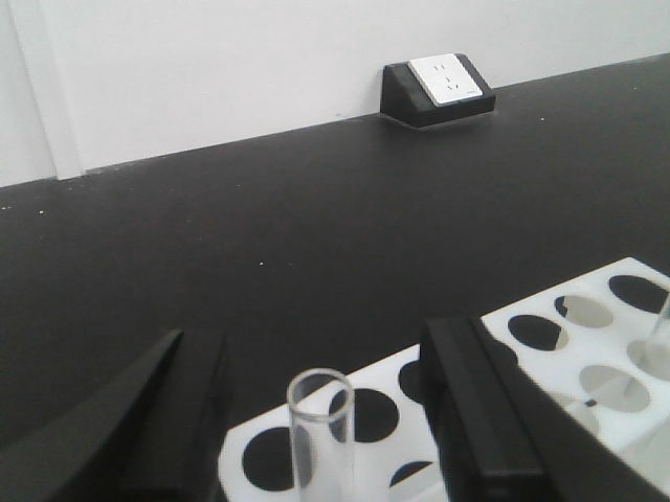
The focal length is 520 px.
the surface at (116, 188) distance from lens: 0.554 meters
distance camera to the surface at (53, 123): 0.553 meters
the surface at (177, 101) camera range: 0.618 meters
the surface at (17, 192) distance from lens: 0.548 meters
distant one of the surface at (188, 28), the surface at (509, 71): the surface at (509, 71)
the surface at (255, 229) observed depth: 0.477 meters
